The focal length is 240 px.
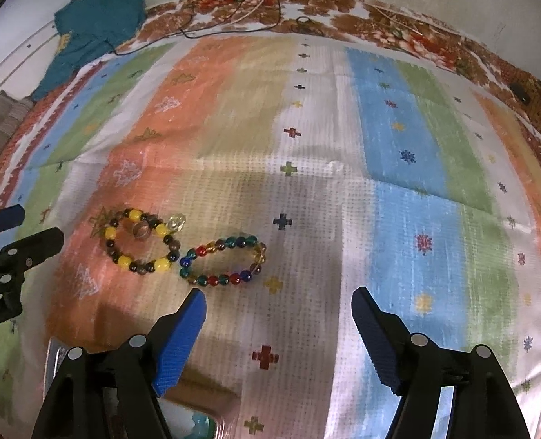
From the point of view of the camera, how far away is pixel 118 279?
0.189m

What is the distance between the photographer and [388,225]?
0.673 ft

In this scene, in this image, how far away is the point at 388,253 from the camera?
19.4cm

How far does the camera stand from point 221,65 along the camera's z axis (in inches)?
13.80

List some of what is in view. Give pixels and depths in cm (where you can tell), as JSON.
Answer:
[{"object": "woven striped cloth", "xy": [315, 165], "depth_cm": 23.5}, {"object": "yellow-and-dark bracelet", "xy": [138, 241]}]

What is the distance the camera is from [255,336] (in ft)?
0.556

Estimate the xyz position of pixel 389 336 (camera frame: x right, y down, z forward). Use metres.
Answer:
(0.043, 0.042, 0.072)

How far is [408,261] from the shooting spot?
19.1 centimetres

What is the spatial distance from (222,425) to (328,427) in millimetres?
88

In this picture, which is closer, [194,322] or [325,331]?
[194,322]

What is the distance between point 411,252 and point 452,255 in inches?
2.12

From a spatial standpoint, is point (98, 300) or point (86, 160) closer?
point (98, 300)

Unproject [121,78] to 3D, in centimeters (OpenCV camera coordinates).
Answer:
(-31.4, -29.9, 36.9)

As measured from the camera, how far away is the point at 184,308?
3.63 inches

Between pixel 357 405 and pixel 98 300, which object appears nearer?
pixel 357 405

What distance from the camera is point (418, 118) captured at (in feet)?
0.953

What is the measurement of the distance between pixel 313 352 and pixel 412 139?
0.279 meters

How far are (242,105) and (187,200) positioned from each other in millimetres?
153
